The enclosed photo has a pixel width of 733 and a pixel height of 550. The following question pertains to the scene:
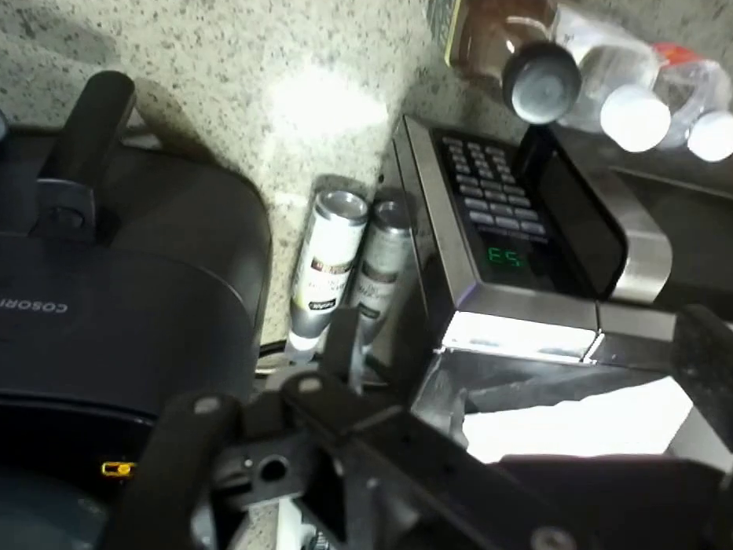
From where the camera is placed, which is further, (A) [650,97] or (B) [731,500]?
(A) [650,97]

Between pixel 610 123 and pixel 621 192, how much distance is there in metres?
0.074

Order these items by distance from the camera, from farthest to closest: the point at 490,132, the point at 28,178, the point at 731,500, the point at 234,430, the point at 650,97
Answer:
the point at 490,132
the point at 28,178
the point at 650,97
the point at 234,430
the point at 731,500

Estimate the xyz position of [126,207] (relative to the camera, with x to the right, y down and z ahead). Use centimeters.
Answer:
(-17.7, -5.0, 44.6)

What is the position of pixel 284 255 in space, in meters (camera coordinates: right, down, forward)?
(-0.086, -0.021, 0.622)

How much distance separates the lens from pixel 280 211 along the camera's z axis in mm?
588

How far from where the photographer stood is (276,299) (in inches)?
25.88

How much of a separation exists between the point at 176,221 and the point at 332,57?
189mm

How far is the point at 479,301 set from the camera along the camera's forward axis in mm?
309

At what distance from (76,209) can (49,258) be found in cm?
3.7

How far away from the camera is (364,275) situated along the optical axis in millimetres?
581

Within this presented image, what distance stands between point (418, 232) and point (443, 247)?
49mm

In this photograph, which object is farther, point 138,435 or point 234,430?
point 138,435

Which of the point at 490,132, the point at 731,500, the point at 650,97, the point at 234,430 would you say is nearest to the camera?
the point at 731,500

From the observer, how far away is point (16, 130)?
523 mm

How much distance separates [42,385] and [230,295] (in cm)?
14.8

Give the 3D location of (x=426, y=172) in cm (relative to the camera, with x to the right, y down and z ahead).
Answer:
(4.4, -7.5, 41.7)

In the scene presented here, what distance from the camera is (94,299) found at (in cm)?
37.6

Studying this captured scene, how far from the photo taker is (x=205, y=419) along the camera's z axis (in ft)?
0.351

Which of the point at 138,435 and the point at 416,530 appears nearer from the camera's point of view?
the point at 416,530

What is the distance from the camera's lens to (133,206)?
450 mm

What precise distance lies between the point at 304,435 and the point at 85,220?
1.134ft

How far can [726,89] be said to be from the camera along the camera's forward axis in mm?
355
